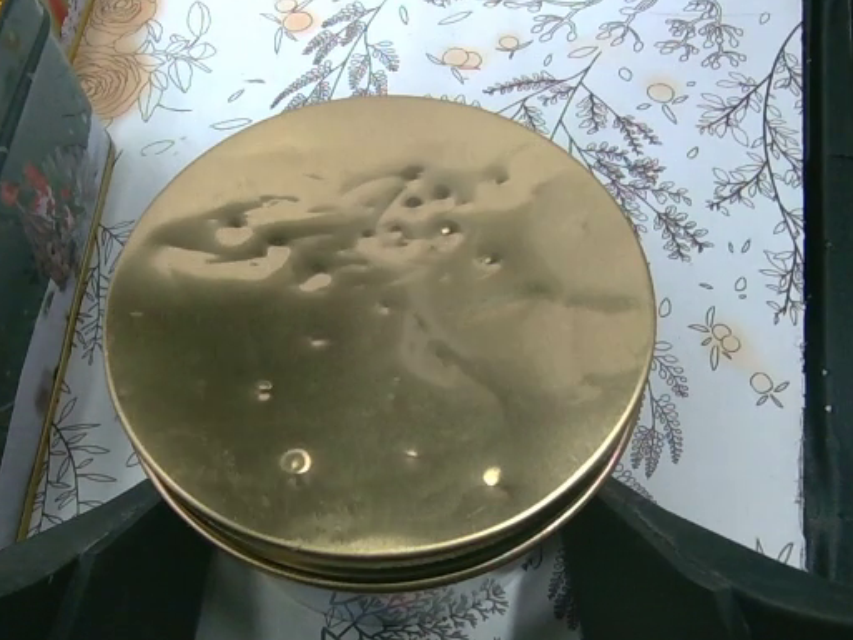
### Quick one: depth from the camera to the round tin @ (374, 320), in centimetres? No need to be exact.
9

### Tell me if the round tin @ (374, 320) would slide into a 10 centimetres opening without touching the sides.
Yes.

